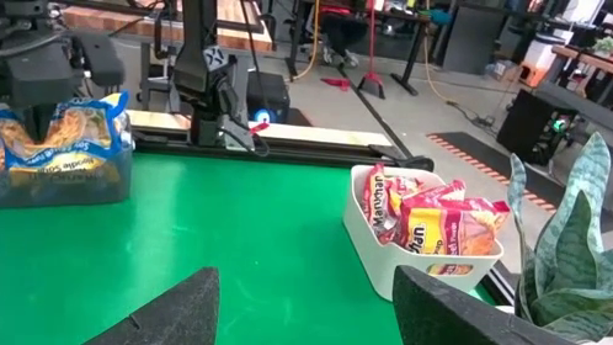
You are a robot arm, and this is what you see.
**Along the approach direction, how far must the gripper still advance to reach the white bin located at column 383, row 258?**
0.314 m

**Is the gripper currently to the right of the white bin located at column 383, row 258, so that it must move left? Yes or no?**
no

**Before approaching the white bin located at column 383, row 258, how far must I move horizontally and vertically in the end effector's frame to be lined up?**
0.105 m right, 0.141 m down

